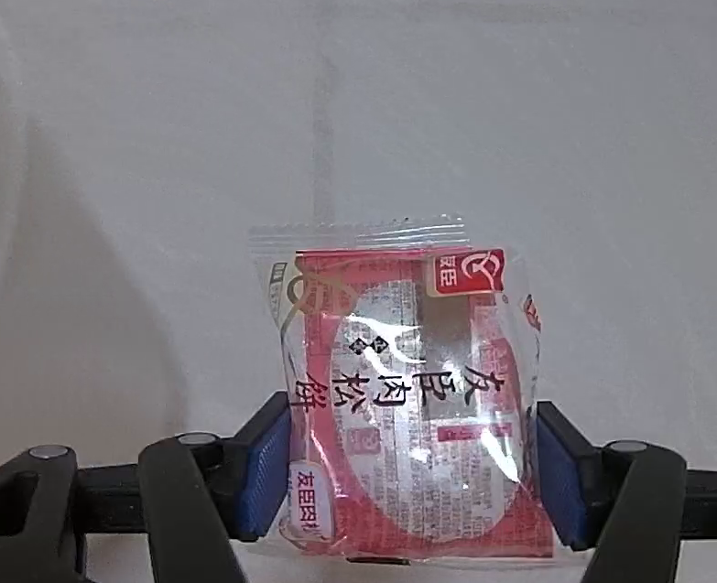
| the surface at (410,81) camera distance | 0.519 m |
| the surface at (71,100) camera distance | 0.504 m |
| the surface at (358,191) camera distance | 0.484 m |
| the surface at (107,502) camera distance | 0.091 m |
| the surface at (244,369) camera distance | 0.438 m |
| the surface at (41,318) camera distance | 0.444 m |
